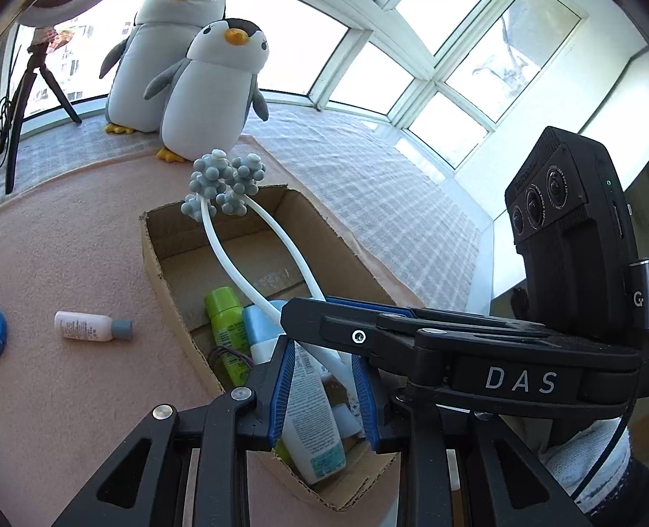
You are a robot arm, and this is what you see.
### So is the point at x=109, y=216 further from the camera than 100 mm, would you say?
yep

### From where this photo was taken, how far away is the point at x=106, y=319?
About 150 mm from the camera.

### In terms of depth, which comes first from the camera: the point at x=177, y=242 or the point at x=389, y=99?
That's the point at x=177, y=242.

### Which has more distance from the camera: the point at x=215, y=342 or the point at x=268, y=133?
The point at x=268, y=133 is the farther one.

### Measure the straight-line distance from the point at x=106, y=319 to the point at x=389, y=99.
Looks like 1436 mm.

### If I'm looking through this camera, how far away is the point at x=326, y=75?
Maybe 697 mm.

